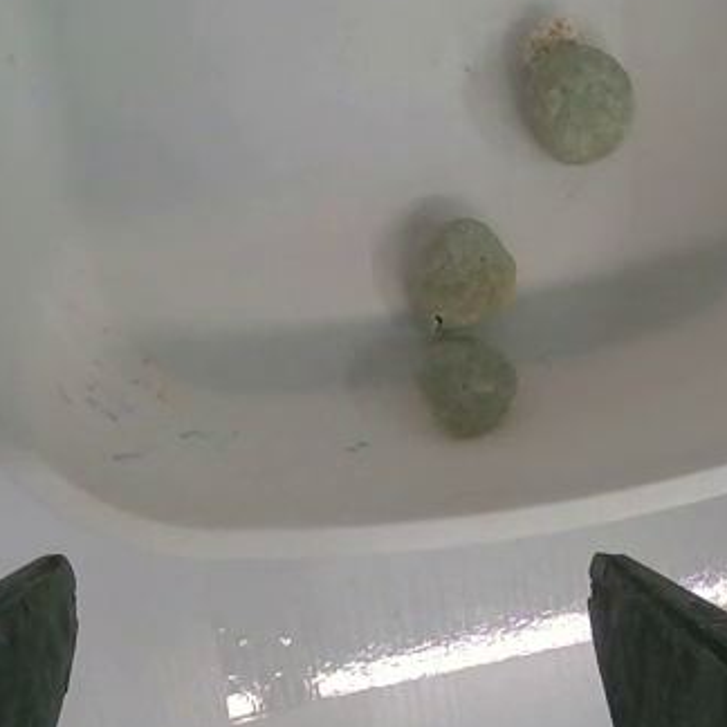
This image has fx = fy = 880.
Q: What is the remaining forward travel for the fingers to reach the white tray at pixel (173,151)? Report lengths in mm. Number only.
A: 158
Q: Is the gripper more to the left than the white tray is?
A: nope
